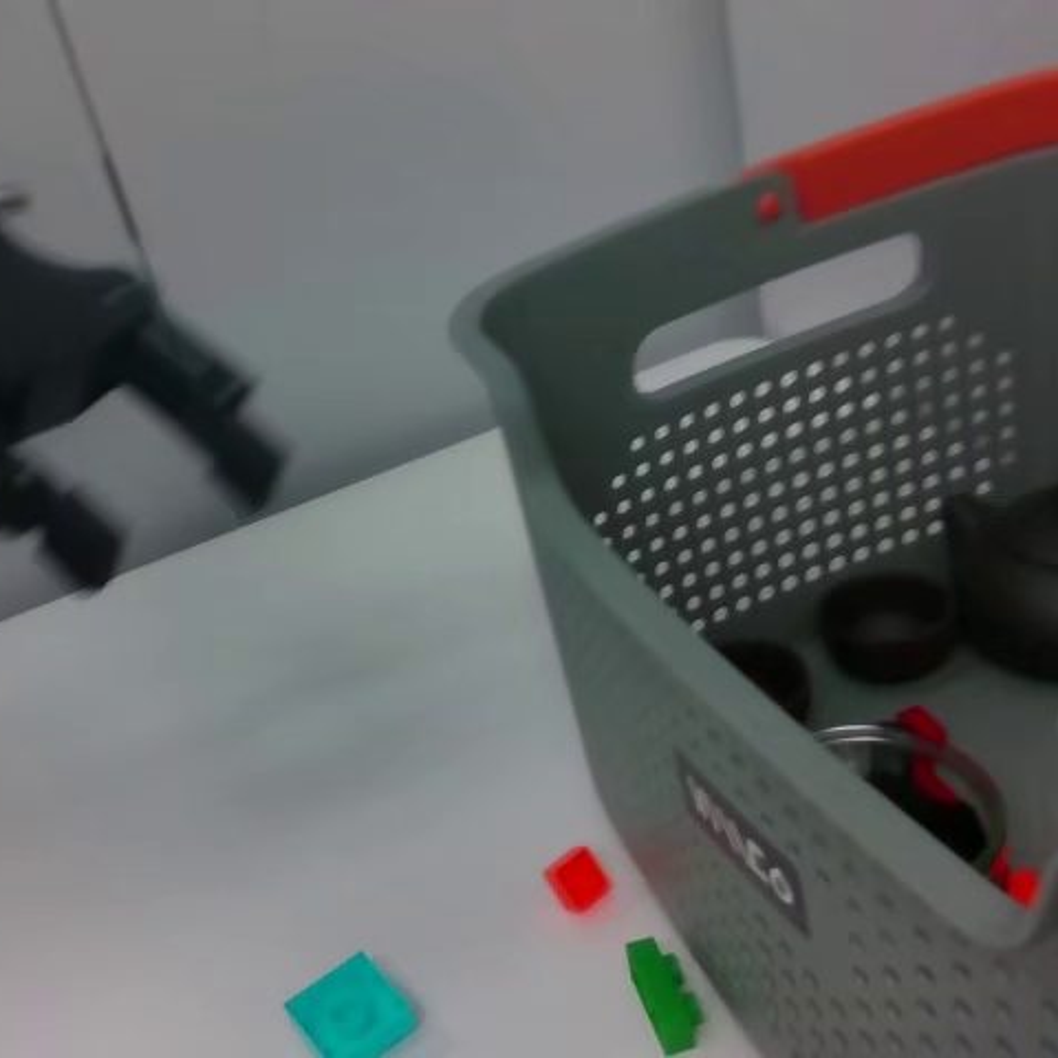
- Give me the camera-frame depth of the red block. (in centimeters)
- 45.3 cm.
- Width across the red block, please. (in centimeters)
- 1.8 cm.
